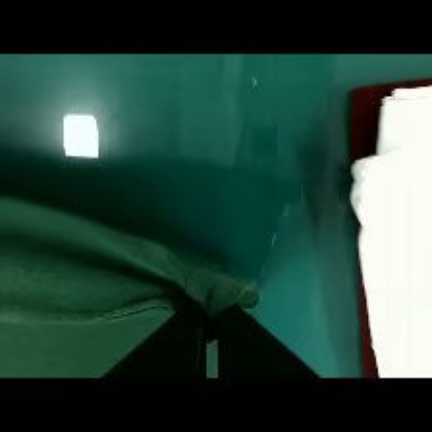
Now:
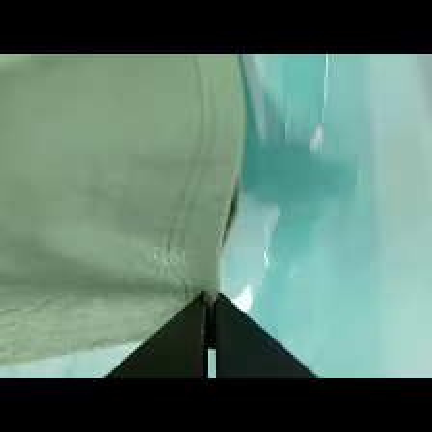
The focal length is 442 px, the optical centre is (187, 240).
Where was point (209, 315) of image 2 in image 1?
on the gripper
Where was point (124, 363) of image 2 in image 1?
on the gripper
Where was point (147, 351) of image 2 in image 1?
on the gripper
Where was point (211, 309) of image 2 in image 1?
on the gripper
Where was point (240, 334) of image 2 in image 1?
on the gripper
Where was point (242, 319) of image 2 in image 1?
on the gripper
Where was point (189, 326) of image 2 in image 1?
on the gripper
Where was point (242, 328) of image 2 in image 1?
on the gripper
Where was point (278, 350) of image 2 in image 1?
on the gripper
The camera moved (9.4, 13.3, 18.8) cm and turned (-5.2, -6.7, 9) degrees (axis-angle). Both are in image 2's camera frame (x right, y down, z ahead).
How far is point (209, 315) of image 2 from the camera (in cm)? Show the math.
In image 1: it moves with the camera, so can't triangulate
Estimated depth: about 14.8 cm
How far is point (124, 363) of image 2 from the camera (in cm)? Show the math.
In image 1: it moves with the camera, so can't triangulate
Estimated depth: about 11.1 cm
